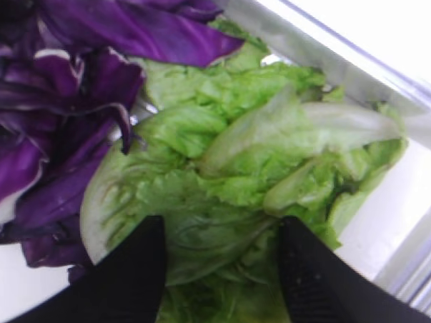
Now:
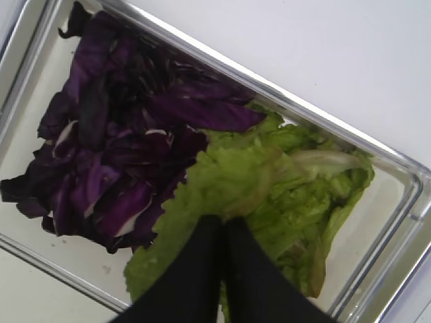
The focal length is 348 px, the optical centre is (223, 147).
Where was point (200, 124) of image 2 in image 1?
[132, 49]
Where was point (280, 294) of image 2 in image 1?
on the gripper
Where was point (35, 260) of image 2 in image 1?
out of view
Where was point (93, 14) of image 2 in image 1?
out of view
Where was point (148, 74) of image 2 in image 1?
out of view
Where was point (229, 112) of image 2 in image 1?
[181, 32]
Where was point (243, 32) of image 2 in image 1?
out of view
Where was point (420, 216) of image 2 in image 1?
out of view
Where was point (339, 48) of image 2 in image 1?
out of view
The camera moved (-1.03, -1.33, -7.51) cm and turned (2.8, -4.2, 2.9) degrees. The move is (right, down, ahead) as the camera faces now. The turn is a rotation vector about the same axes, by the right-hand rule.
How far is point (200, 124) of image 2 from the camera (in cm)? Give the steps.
Same point in image 1: (132, 49)
Lens distortion: small
Without the rotation = (132, 49) rotated by (-2.8, 4.2, -2.9) degrees = (155, 73)
Disparity in y = 73 - 124 = -51 px
Pixels from centre = 73 - 147 = -74 px
Depth = (focal length * move down - pixels from centre * move ahead) / disparity = (348 * (-1.33) - (-74) * (-7.51)) / (-51) = (-462.84 - 555.74) / (-51) = -1018.58 / (-51) = 20.0 cm
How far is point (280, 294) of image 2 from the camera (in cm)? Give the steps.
Same point in image 1: it moves with the camera, so can't triangulate
Depth ~ 7.3 cm
